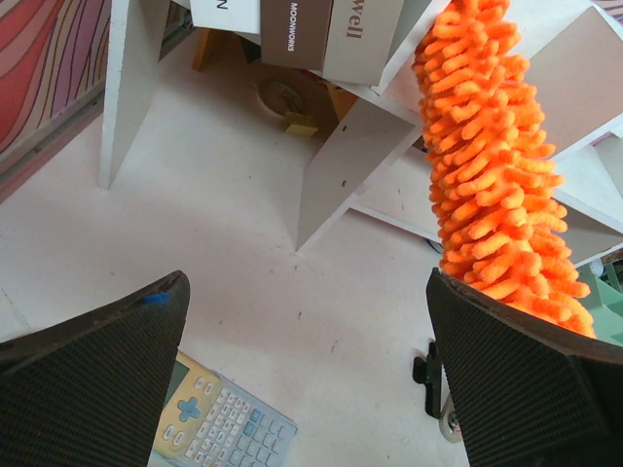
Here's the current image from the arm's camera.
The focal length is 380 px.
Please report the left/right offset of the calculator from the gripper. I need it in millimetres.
left 87 mm
